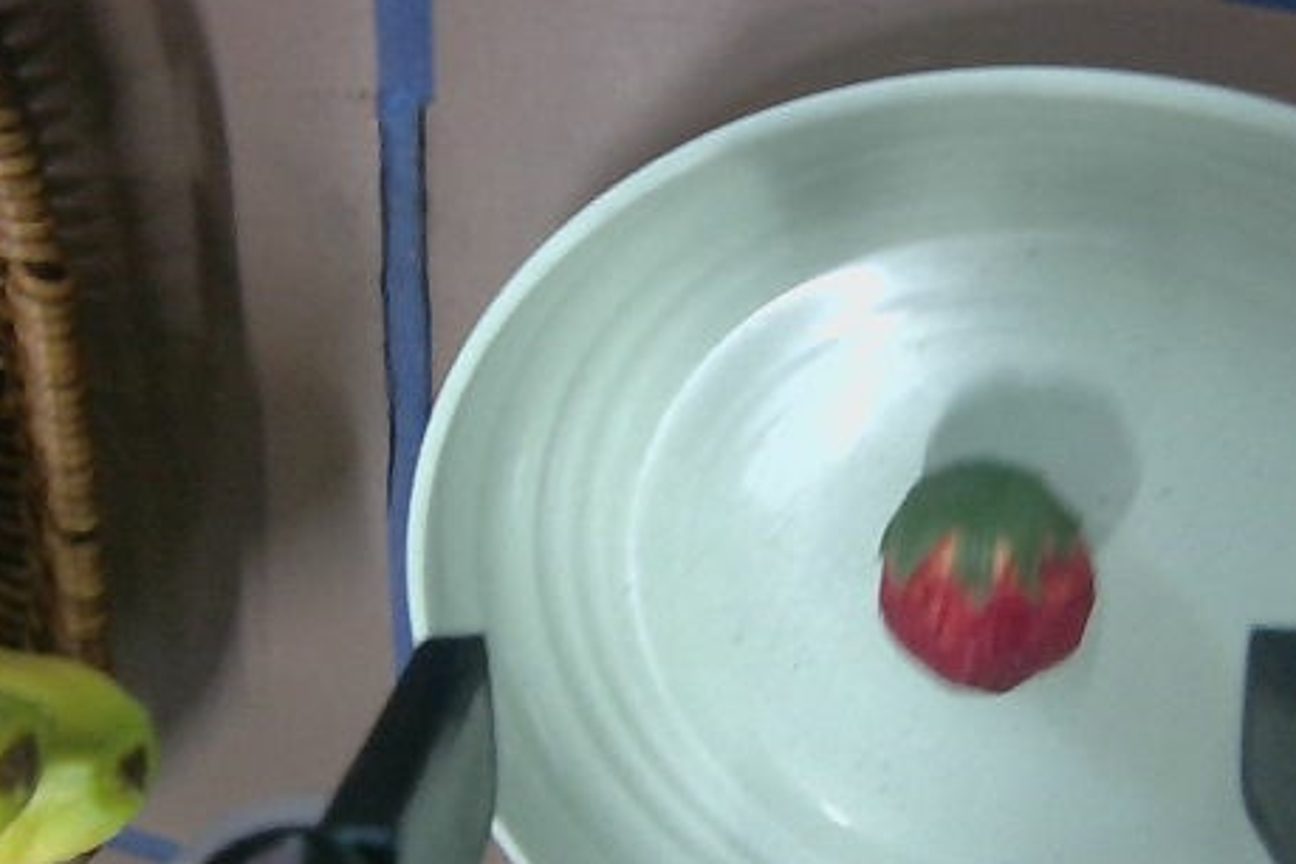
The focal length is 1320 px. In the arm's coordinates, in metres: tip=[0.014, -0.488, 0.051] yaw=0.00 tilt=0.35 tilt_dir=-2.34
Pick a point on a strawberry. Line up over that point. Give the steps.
Strawberry: pixel (984, 552)
Going straight down, the gripper lands at: (933, 451)
Gap right in the image ≈ 0.010 m
Gap up in the image ≈ -0.008 m
Image right, in the arm's axes = (cos(yaw), sin(yaw)) = (cos(0.00), sin(0.00)) = (1.000, 0.000)
Image up, in the arm's axes = (-sin(yaw), cos(yaw)) = (0.000, 1.000)
Move = gap right · image right + gap up · image up = 0.010 · (1.000, 0.000) + (-0.008) · (0.000, 1.000) = (0.010, -0.008) m
Target = tip + move = (0.014, -0.488) + (0.010, -0.008) = (0.024, -0.496) m
Length of the move = √(0.010² + (-0.008)²) = 0.013 m
Lined up to begin with (within 0.02 m)? 0.013 < 0.02, so yes
